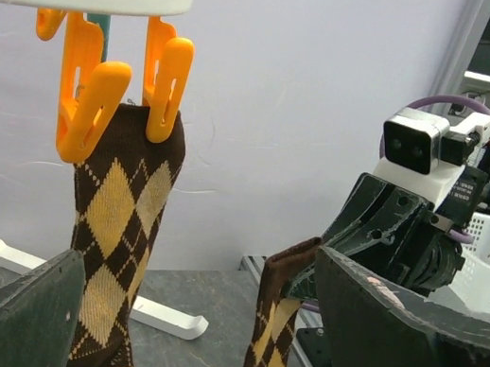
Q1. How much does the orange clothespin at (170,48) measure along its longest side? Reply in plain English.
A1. It's 5.7 centimeters long.

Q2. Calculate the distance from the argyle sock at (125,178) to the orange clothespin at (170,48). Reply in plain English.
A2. Looks like 6.8 centimeters.

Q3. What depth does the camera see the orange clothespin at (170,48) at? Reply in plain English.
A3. Its depth is about 18.7 centimeters.

